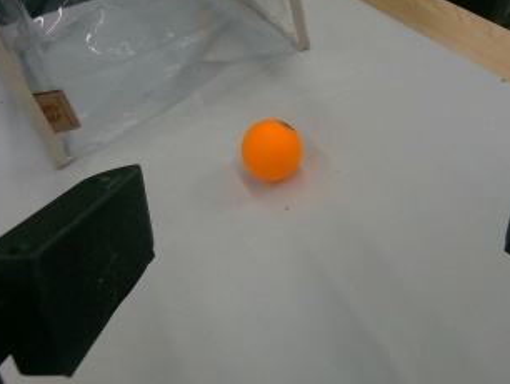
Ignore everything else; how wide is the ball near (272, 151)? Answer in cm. 4.1 centimetres
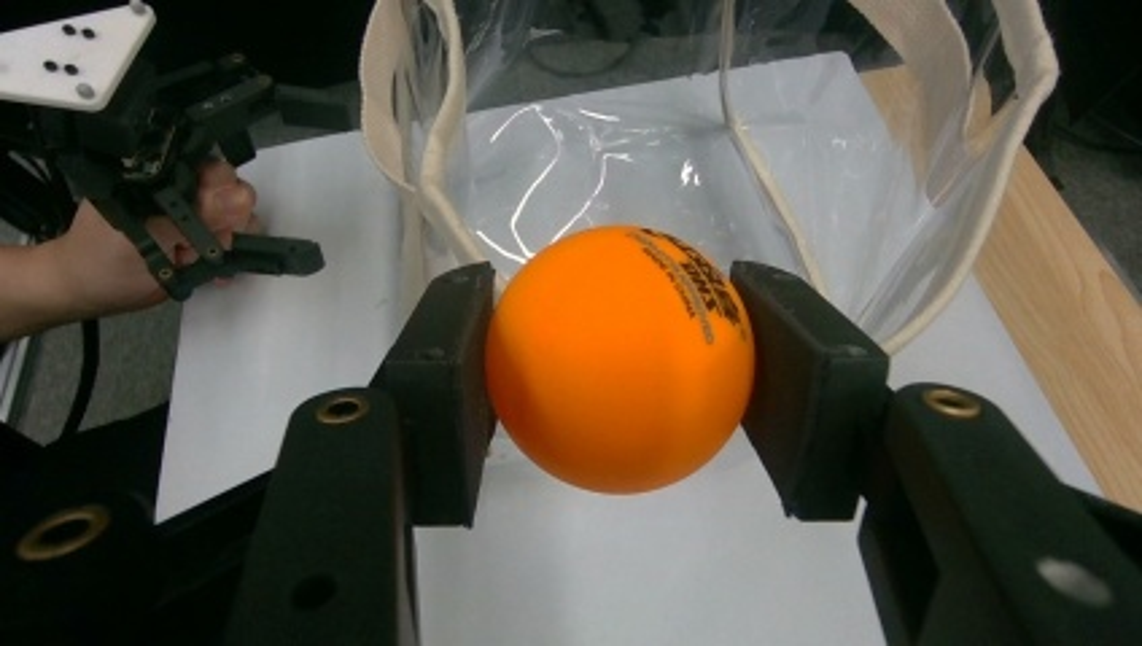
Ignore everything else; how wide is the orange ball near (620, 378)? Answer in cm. 4.1 centimetres
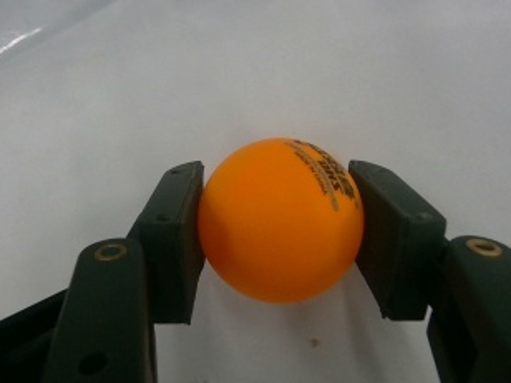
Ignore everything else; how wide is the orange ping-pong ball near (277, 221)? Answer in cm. 4.0 centimetres
